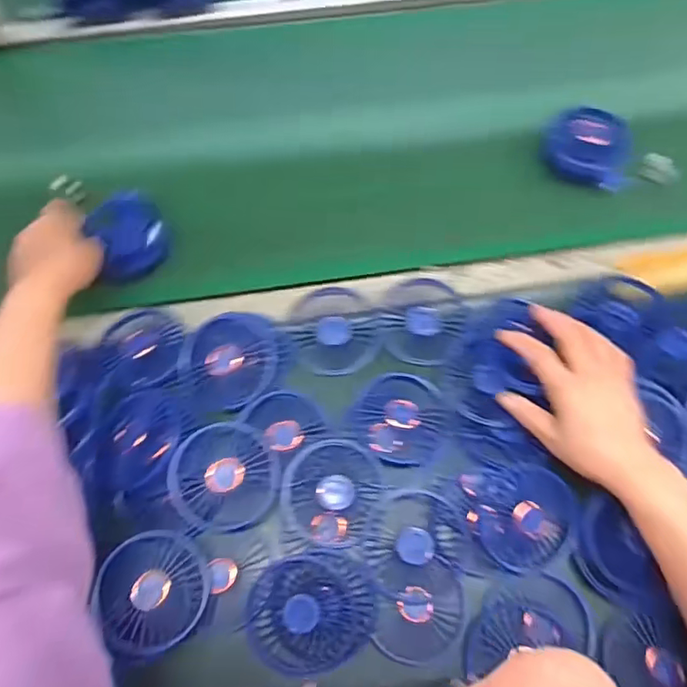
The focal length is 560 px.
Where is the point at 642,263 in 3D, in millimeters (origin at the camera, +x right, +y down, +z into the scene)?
(309, -82, 577)

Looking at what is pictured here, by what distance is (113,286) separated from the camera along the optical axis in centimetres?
57.0

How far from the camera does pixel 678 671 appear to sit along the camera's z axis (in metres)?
0.432

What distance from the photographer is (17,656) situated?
292 millimetres

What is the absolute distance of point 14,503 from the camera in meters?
0.319

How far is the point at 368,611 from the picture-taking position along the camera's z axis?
45.7 centimetres

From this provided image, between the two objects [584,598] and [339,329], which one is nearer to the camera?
[584,598]

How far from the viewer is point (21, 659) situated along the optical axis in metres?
0.294

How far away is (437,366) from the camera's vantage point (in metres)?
0.530

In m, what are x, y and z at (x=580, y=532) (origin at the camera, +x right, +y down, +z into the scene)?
(0.198, 0.158, 0.467)

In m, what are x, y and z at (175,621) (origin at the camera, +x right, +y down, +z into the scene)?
(-0.133, 0.220, 0.442)

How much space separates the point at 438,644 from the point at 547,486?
0.158 m

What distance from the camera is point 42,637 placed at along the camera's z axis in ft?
0.992

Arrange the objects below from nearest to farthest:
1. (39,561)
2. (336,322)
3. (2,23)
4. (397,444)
(39,561)
(397,444)
(336,322)
(2,23)

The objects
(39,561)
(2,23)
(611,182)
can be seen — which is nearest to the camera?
(39,561)

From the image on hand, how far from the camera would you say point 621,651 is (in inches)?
17.55

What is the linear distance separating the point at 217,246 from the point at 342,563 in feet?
1.286

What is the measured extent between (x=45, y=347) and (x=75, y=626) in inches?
8.24

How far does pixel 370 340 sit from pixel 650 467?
260 mm

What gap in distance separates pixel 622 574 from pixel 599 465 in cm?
9.5

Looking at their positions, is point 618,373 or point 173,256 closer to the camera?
point 618,373

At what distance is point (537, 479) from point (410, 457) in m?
0.109
